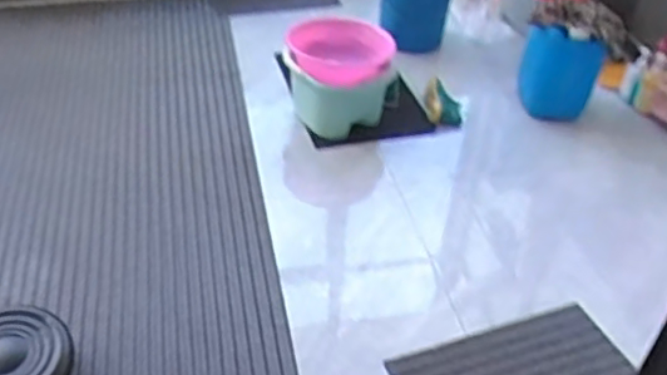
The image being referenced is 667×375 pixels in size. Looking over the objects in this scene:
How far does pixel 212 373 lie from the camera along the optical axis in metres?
1.774

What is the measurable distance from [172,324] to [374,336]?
540 mm

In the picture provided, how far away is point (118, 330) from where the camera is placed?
6.061ft

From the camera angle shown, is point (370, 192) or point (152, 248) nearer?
point (152, 248)

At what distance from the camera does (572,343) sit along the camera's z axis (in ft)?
6.429

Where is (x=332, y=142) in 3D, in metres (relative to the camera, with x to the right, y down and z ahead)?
(-0.007, -0.165, 2.661)

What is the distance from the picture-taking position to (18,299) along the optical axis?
187.6 centimetres

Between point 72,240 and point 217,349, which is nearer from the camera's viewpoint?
point 217,349

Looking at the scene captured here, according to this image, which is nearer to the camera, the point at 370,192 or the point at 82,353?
the point at 82,353

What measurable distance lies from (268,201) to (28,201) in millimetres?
790

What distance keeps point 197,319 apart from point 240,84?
124.0 cm

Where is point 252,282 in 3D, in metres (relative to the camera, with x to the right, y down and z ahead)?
(-0.235, 0.274, 2.062)

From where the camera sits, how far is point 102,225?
214.9 cm

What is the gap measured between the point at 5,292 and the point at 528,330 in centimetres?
140.9

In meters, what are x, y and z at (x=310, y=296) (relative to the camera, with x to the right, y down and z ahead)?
(-0.066, 0.295, 1.961)

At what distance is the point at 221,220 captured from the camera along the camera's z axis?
2.228 m

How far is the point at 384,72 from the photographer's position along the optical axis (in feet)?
8.917

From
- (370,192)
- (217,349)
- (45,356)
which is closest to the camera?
(45,356)

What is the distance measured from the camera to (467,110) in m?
2.876

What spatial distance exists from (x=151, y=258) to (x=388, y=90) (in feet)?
3.802

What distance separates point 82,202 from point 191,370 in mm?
749

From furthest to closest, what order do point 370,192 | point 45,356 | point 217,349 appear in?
point 370,192 > point 217,349 > point 45,356

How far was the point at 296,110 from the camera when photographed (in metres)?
2.687
